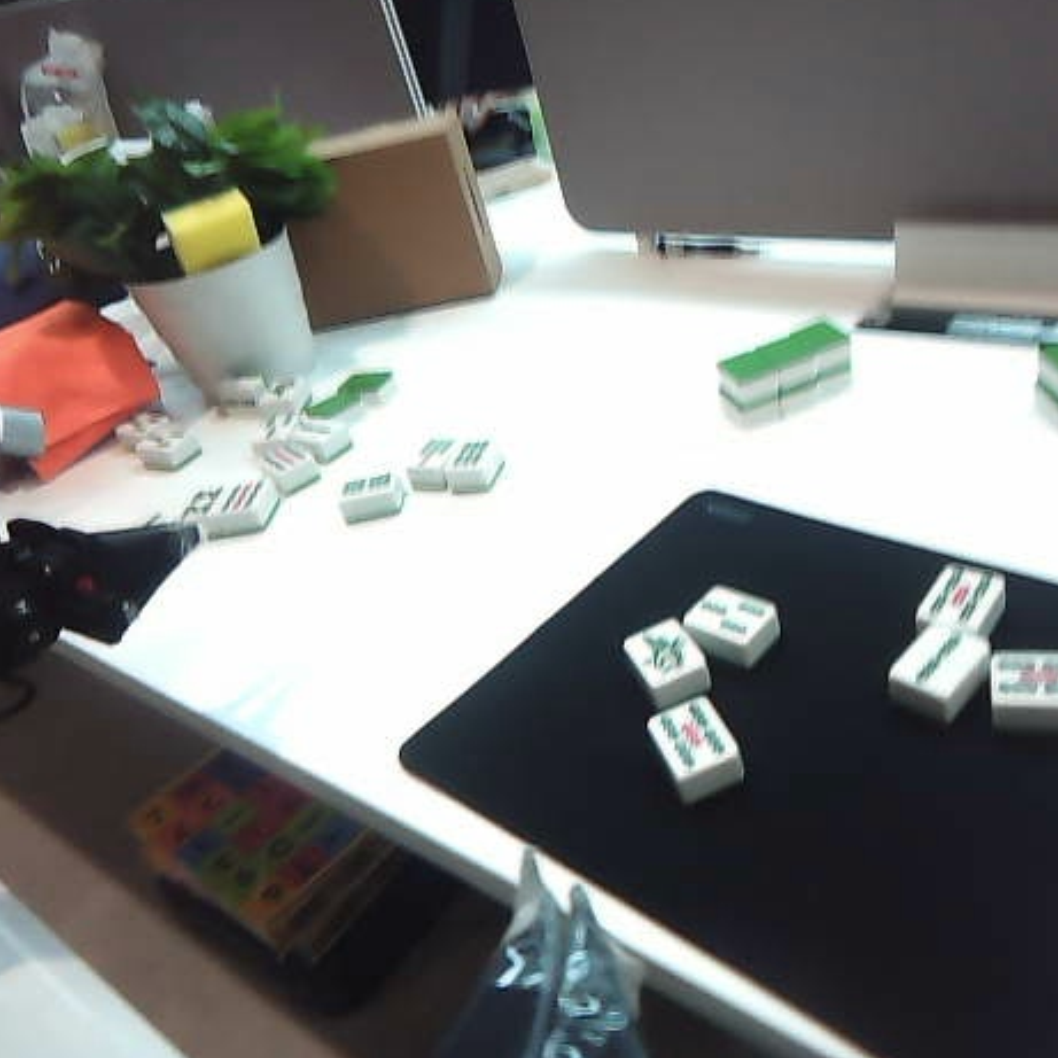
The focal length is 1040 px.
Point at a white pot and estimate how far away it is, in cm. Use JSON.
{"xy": [232, 320], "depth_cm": 98.3}
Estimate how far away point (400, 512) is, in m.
0.792
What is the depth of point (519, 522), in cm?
74.7
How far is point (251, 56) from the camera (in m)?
1.230
